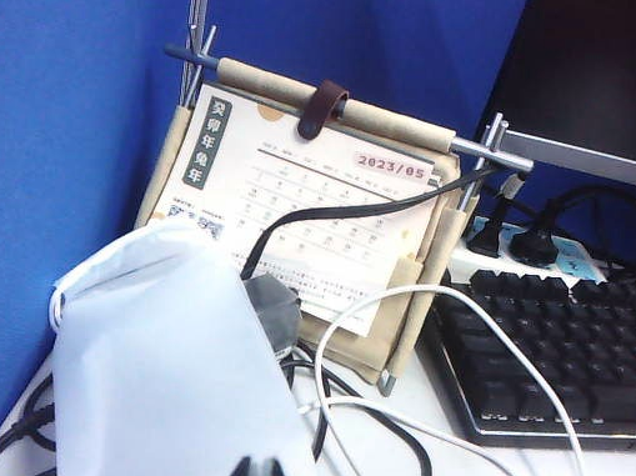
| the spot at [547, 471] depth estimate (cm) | 32.6 |
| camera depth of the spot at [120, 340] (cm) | 26.4 |
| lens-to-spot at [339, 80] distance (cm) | 51.9 |
